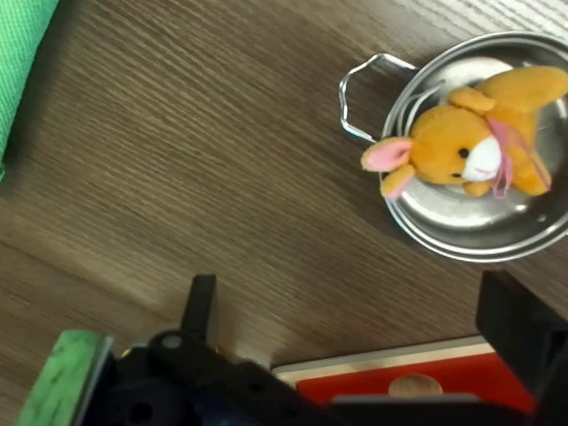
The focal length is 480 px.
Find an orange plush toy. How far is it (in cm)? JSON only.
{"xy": [468, 143], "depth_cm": 20.2}
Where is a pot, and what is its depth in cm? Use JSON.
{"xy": [483, 229], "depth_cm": 25.0}
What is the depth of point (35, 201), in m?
0.276
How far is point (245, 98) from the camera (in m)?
0.247
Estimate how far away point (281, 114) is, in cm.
24.7
